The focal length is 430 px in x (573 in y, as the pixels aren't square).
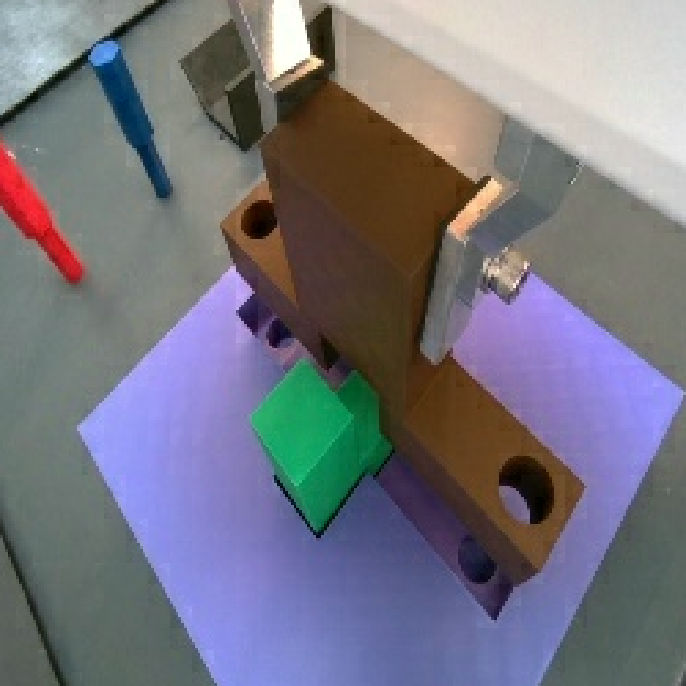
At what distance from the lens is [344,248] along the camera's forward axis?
0.436 ft

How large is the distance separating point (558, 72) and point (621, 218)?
0.328 meters

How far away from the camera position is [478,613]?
18.7 centimetres

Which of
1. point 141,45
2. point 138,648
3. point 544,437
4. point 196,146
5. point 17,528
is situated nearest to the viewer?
point 544,437

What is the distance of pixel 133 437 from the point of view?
23.3 centimetres

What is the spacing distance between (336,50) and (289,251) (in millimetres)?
339

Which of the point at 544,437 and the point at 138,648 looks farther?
the point at 138,648

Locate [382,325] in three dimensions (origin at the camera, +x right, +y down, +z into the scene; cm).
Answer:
(1.3, -0.4, 14.2)

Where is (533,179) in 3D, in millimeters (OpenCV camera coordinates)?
(41, -26, 93)

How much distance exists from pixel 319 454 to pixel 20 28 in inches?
20.21

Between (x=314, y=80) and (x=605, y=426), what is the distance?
0.185 m

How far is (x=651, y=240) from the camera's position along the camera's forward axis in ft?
1.047

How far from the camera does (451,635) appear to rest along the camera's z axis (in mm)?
185

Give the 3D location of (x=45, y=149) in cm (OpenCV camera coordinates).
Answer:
(-29.9, -14.6, 42.4)

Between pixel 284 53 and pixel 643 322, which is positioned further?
pixel 643 322

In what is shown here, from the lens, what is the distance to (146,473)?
224 millimetres

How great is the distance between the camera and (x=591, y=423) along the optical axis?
8.49 inches

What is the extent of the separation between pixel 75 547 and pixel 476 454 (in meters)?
0.251

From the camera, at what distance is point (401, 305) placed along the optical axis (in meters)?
0.124

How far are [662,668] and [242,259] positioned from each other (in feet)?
0.876

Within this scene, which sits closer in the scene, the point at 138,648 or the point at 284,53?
the point at 284,53

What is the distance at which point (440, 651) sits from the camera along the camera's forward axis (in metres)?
0.183

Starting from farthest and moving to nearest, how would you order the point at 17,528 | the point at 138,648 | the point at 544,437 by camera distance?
the point at 17,528, the point at 138,648, the point at 544,437
